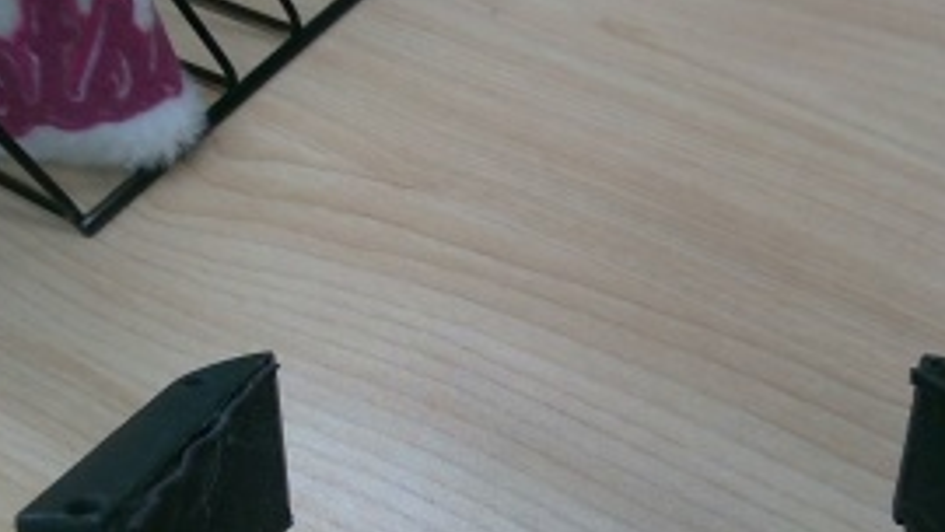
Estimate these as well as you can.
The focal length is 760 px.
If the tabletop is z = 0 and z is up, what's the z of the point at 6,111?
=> The point at 6,111 is 2.6 centimeters above the tabletop.
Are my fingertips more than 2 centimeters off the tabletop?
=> Yep
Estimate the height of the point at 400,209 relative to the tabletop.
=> Measured up from the tabletop, the point at 400,209 is at 0.0 centimeters.
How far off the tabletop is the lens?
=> The lens's height over the tabletop is 15.6 centimeters.
